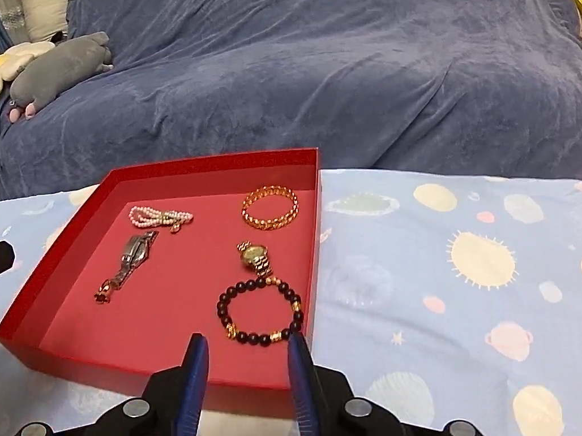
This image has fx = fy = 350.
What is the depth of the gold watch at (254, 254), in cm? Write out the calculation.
Actual size: about 3.3 cm
Edge pixels: (249, 241), (263, 277)
Apparent size = sqrt((263 - 249)^2 + (277 - 241)^2) = 39 px
Distance = focal length * actual size / apparent size = 350 * 3.3 / 39 = 29.6 cm
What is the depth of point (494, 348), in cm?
19.1
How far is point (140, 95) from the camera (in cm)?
83.5
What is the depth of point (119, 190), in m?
0.396
